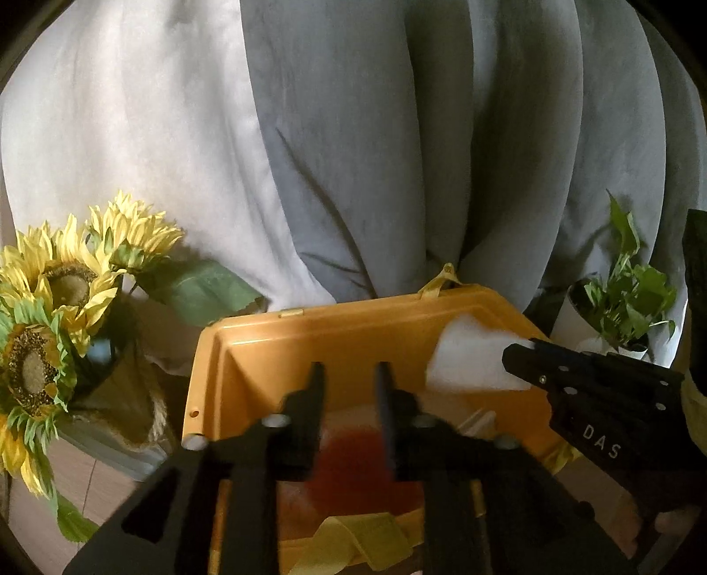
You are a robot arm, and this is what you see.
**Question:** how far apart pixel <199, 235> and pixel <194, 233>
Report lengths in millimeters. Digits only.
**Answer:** 6

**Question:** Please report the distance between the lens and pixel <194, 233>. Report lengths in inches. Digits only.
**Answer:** 8.5

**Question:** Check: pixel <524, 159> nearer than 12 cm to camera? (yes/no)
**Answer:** No

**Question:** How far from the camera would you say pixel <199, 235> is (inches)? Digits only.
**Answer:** 8.6

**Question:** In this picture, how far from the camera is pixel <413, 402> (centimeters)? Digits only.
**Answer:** 9.3

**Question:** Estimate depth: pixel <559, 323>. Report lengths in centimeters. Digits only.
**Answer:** 25.7

